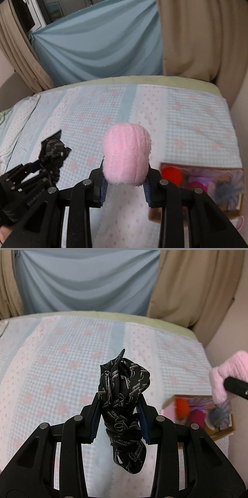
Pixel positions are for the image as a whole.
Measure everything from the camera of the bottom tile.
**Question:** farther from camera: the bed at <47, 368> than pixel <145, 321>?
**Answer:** No.

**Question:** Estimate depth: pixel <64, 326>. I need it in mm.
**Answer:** About 501 mm.

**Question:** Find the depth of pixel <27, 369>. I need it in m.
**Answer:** About 0.338 m.

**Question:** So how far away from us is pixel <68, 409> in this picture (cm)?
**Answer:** About 30.0 cm.

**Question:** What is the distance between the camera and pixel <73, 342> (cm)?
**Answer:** About 44.8 cm.

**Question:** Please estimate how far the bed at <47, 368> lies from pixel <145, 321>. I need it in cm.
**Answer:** About 55.8 cm.

